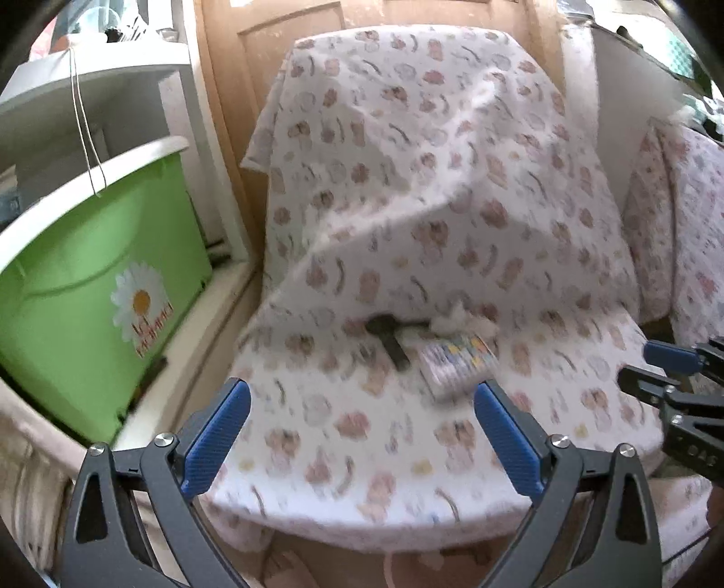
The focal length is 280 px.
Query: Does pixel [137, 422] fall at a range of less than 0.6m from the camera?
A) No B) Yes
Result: B
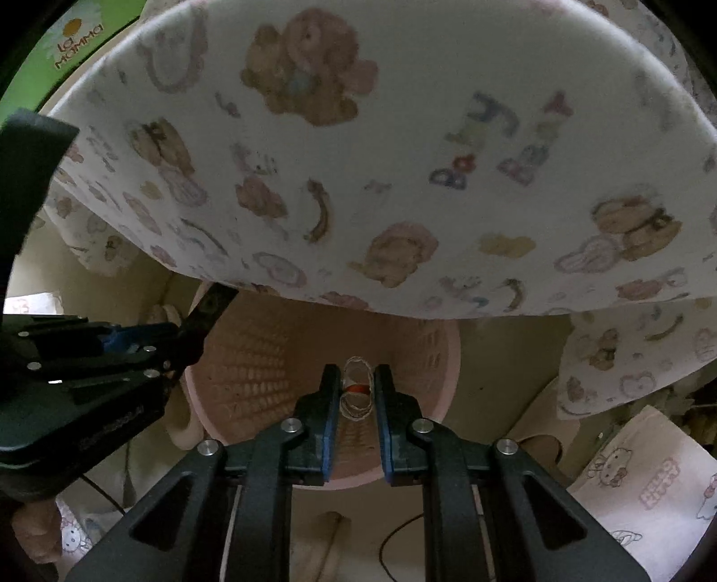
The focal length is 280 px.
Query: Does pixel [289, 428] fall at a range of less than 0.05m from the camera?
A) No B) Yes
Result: A
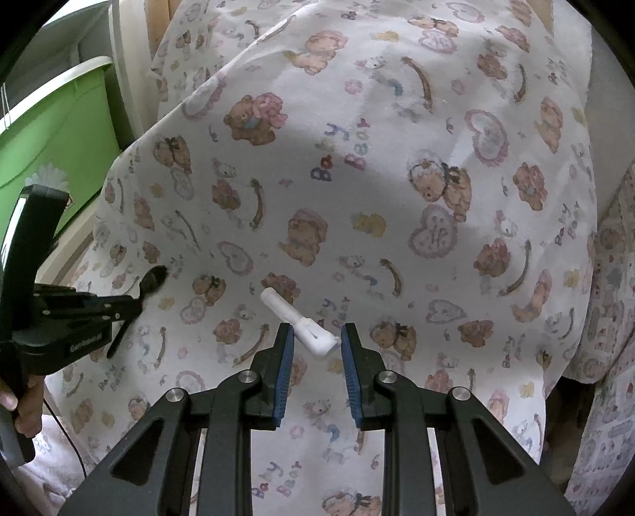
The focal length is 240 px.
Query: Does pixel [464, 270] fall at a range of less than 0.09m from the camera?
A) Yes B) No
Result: B
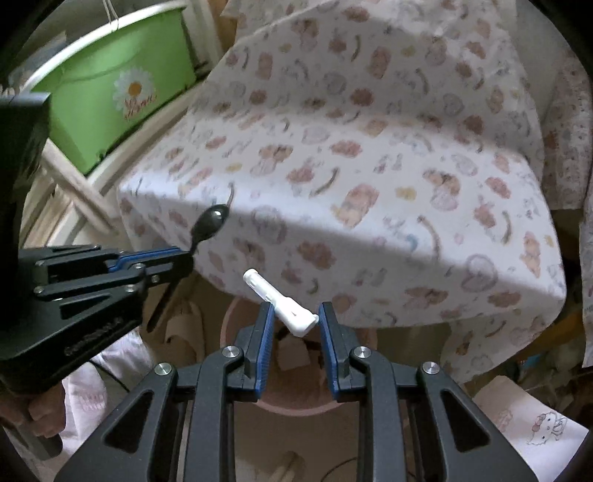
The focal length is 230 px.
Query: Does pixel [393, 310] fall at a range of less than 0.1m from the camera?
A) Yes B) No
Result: B
